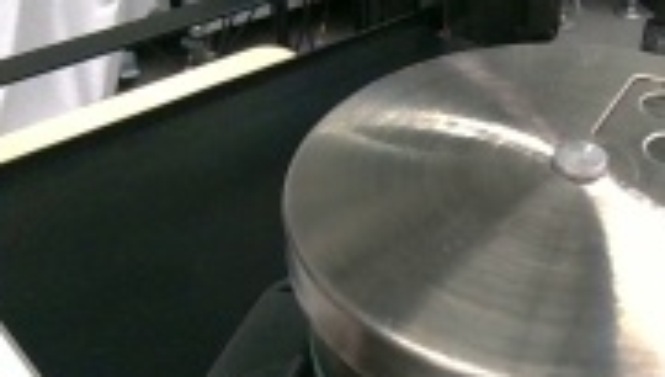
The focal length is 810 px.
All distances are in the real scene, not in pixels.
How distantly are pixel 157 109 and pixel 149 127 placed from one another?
0.40 inches

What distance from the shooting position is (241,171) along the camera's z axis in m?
0.263

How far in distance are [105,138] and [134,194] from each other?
0.037 metres

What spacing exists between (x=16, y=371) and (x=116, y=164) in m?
0.181

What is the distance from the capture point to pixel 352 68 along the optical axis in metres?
0.318

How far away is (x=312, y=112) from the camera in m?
0.292

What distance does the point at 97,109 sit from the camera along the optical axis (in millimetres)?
663

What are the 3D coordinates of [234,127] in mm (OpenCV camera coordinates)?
(-32, -20, 285)

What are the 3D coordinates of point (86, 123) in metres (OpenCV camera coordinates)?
(-0.177, -0.045, 0.638)

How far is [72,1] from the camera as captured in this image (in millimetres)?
1748

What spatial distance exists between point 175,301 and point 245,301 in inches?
0.71

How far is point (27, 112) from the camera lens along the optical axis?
68.18 inches

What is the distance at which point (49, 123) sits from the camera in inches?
25.52

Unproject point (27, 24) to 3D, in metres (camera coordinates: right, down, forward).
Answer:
(-0.574, -0.309, 1.705)

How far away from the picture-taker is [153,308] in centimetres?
21.3

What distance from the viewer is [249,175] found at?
26.1cm
